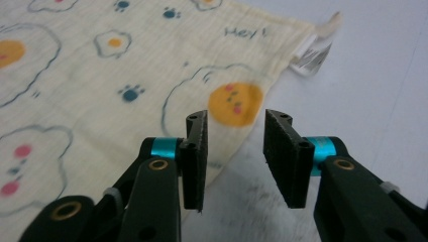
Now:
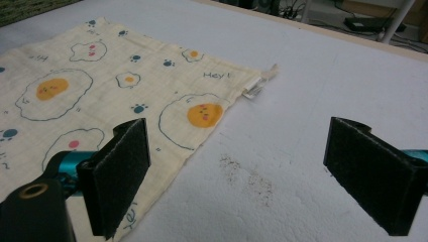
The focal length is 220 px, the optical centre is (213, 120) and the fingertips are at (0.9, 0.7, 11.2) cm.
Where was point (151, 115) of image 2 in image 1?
[151, 105]
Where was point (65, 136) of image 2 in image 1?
[9, 137]
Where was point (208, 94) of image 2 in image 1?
[235, 65]
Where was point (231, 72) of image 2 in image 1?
[268, 26]
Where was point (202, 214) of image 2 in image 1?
out of view
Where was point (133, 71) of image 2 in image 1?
[120, 27]
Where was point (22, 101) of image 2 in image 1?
out of view
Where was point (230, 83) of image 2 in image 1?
[268, 46]
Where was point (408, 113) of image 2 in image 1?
out of view
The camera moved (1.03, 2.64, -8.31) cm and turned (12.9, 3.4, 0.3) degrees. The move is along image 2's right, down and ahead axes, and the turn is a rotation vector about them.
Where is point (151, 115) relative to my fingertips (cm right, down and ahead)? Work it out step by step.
In image 1: (151, 105)
Lens distortion: small
Corrected for the turn = (151, 105) rotated by (-12.9, -3.4, -0.3) degrees = (136, 155)
Parallax in y = 155 − 115 = 40 px
Pixels from centre = 155 − 120 = 35 px
Depth = (focal length × move down − pixels from centre × move ahead) / parallax = (220 × 2.64 − 35 × (-8.31)) / 40 = (580.8 − (-290.85)) / 40 = 871.65 / 40 = 21.8 cm
Right of the camera = (x − centre x) × depth / focal length = (151 − 213) × 21.8 / 220 = -6.1 cm
Down from the camera = (y − centre y) × depth / focal length = (115 − 120) × 21.8 / 220 = -0.5 cm
From the fingertips = (right, down, depth) − fingertips = (-6.1, -0.5, 21.8) − (0.9, 0.7, 11.2) = (-7.0, -1.2, 10.6) cm
If I closed now, would that point be between the fingertips? no
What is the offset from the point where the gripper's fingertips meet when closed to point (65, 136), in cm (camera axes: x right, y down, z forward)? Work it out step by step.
In image 1: (9, 137)
Lens distortion: small
Corrected for the turn = (9, 137) rotated by (-12.9, -3.4, -0.3) degrees = (-27, 193)
Parallax in x = -27 − 65 = -92 px
Pixels from centre = -27 − 213 = -240 px
Depth = (focal length × move right − pixels from centre × move ahead) / parallax = (220 × 1.03 − (-240) × (-8.31)) / (-92) = (226.6 − 1994.4) / (-92) = -1767.8 / (-92) = 19.2 cm
Right of the camera ≈ -13.1 cm
Down from the camera ≈ 1.4 cm
From the fingertips = (right, down, depth) − fingertips = (-13.1, 1.4, 19.2) − (0.9, 0.7, 11.2) = (-14.0, 0.7, 8.0) cm
If I closed now, would that point be between the fingertips? no
